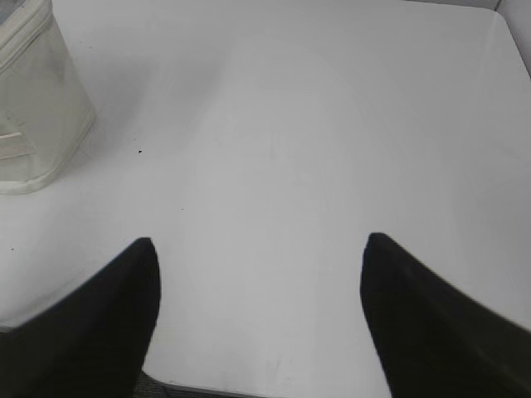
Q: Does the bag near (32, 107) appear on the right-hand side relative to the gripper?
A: no
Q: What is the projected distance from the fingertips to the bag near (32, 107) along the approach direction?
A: The fingertips would draw level with the bag near (32, 107) after a forward move of 0.244 meters.
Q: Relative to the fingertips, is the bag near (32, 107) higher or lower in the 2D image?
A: The bag near (32, 107) is higher in the 2D image.
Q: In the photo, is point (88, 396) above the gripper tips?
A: No.
